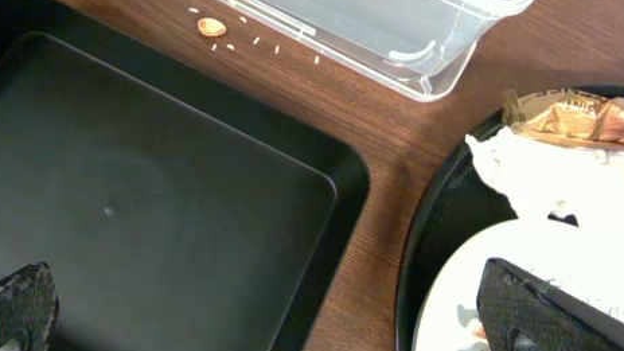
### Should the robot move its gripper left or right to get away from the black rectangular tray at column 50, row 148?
right

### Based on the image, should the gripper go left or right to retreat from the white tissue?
left

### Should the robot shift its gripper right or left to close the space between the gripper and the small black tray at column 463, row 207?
right

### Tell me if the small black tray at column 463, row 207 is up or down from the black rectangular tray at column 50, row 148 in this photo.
down

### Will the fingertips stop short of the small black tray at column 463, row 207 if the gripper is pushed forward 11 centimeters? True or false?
true

